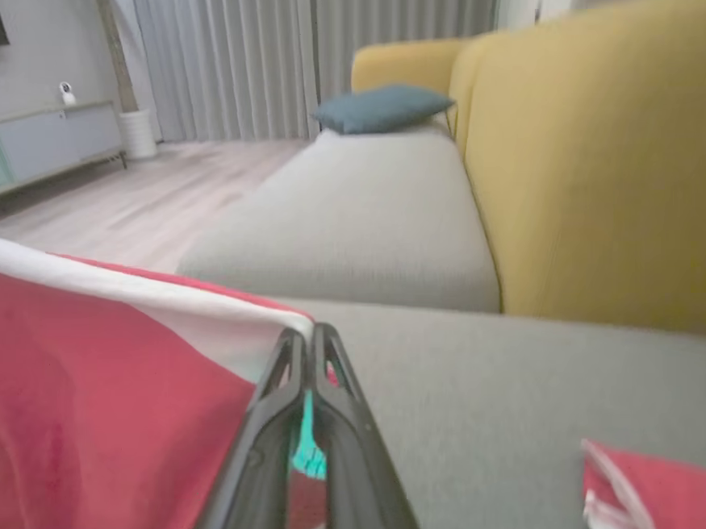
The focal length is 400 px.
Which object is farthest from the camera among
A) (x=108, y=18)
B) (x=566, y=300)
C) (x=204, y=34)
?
(x=204, y=34)

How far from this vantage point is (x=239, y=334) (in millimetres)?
126

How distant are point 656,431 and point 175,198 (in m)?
2.33

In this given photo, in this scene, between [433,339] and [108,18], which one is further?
[108,18]

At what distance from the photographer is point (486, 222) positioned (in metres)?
0.84

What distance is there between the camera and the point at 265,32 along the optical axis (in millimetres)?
3492

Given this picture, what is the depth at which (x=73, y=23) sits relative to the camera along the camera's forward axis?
9.268 feet

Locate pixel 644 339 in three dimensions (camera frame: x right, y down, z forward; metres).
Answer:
(0.298, 0.078, 0.432)

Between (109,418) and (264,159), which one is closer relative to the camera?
(109,418)

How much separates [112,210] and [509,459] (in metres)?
2.32

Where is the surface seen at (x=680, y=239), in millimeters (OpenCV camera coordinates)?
(360, -26, 477)

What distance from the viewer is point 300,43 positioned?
11.460 ft

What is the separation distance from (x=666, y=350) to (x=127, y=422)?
18.82 inches

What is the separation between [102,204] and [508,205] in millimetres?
2265

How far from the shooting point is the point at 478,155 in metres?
1.11

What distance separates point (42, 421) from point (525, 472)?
0.29 m

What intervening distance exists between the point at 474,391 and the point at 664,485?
0.13 metres

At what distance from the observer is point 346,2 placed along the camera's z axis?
3353mm

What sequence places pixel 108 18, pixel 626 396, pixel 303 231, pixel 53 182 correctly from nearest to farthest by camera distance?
pixel 626 396, pixel 303 231, pixel 53 182, pixel 108 18

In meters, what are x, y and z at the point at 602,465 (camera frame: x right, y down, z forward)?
(0.155, 0.125, 0.250)

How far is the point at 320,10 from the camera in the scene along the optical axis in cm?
339.9

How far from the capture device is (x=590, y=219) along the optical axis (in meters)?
0.50

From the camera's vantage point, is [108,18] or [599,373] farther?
[108,18]
